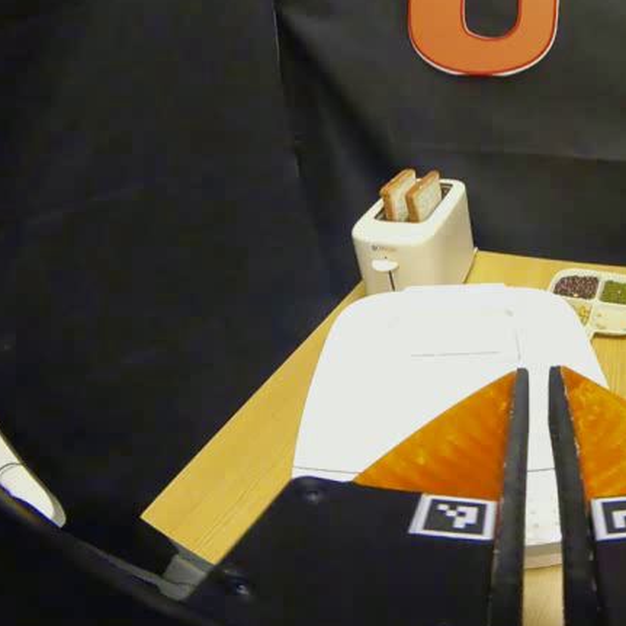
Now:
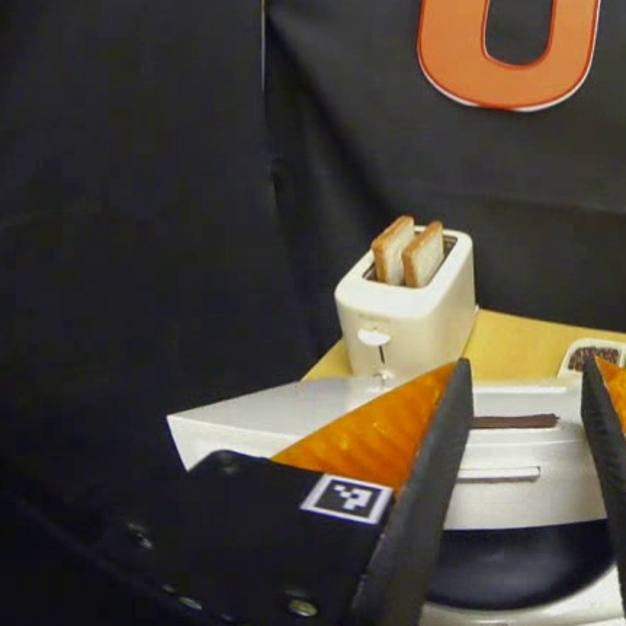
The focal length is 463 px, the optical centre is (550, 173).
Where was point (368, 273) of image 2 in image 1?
[378, 215]
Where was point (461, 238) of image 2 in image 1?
[455, 185]
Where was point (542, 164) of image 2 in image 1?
[522, 120]
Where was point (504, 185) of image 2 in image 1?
[492, 140]
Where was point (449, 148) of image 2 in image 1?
[442, 112]
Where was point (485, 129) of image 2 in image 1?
[471, 94]
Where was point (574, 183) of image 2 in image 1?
[551, 134]
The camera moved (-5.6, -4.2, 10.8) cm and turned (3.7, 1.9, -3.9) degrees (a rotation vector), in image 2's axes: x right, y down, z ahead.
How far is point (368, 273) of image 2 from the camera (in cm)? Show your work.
Same point in image 1: (378, 215)
Lens distortion: too large to triangulate
Depth by eye ≈ 47.5 cm
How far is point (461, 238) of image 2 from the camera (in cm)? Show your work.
Same point in image 1: (455, 185)
Lens distortion: too large to triangulate
Depth by eye ≈ 57.2 cm
